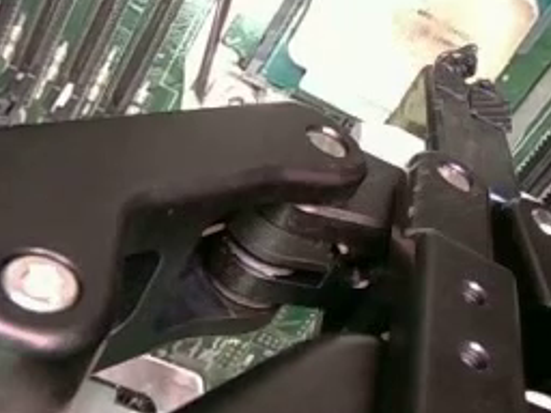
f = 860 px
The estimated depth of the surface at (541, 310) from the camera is 10.6 centimeters.
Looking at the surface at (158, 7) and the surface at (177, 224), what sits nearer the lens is the surface at (177, 224).
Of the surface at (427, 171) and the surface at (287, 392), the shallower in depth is the surface at (287, 392).
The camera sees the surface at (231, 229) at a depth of 11.2 centimeters.
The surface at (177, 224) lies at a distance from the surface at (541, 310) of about 4.7 centimeters.
